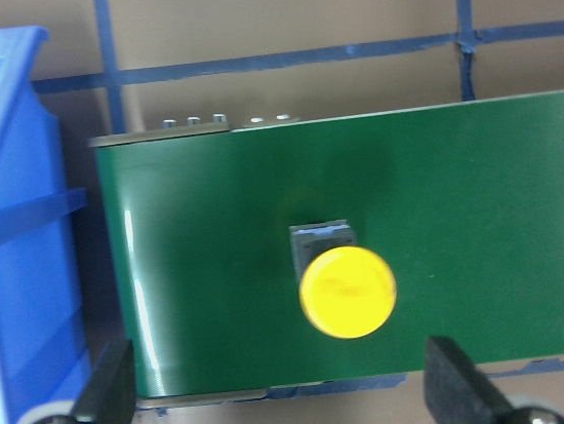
Let me know if the yellow-capped button or the blue plastic bin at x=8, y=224 is nearer to the fingertips.
Answer: the yellow-capped button
